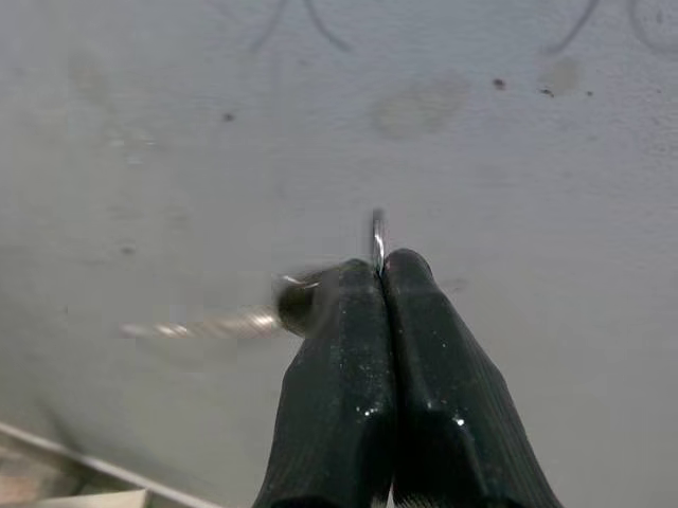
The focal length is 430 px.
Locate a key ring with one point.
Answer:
[376,238]

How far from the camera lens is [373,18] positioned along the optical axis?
347 mm

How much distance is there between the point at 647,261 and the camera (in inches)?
14.14

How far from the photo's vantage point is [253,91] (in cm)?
41.1

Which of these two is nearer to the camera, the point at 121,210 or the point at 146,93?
the point at 146,93

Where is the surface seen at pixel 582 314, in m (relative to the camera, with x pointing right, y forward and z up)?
(0.226, 0.398, -0.062)

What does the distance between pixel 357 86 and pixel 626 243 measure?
0.869 feet

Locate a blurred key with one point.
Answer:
[211,324]

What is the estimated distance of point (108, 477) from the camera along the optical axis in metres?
0.90

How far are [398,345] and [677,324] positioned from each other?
0.42m

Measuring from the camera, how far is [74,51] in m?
0.46

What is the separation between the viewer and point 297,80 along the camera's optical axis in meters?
0.39

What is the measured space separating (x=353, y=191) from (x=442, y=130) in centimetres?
10.1

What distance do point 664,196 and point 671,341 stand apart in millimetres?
139

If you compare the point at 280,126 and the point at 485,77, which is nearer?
the point at 485,77

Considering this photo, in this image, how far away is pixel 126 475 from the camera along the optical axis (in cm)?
87.3

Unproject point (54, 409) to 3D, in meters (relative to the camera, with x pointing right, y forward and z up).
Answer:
(-0.575, 0.865, -0.326)

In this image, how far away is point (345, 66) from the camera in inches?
14.64

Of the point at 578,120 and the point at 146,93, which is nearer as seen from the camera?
the point at 578,120
